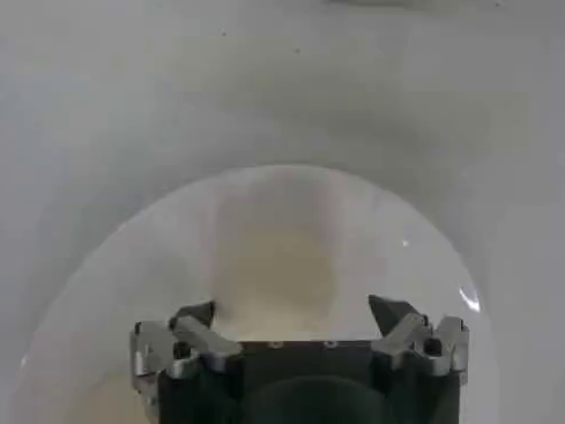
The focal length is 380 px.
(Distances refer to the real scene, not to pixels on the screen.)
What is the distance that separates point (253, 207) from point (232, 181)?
20 millimetres

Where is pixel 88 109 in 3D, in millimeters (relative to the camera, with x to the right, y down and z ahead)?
(-114, -60, 224)

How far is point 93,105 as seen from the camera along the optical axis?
0.738 feet

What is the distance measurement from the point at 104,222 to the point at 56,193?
3.1 centimetres

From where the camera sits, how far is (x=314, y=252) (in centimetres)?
25.3

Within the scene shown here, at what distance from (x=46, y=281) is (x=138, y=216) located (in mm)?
62

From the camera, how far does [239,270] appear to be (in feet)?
0.787

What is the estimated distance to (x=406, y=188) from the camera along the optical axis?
0.913 ft

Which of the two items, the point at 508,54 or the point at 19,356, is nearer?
the point at 19,356

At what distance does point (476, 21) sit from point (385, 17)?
81mm

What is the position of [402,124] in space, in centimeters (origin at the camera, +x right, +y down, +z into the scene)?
(8.7, -6.4, 28.0)

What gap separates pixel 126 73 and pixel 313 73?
12.0cm

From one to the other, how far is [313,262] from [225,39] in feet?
0.509

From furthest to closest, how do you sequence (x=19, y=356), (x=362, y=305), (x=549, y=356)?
1. (x=549, y=356)
2. (x=362, y=305)
3. (x=19, y=356)

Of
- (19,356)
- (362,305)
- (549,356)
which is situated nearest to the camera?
(19,356)

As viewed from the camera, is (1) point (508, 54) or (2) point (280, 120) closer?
(2) point (280, 120)

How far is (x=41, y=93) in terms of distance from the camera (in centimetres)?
21.7

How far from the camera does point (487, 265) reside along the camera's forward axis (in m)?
0.295

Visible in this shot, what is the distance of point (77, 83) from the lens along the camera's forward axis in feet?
0.732

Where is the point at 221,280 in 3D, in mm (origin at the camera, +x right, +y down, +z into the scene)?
(-38, 42, 237)

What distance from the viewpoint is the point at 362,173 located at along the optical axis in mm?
269

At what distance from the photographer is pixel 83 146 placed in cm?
22.2
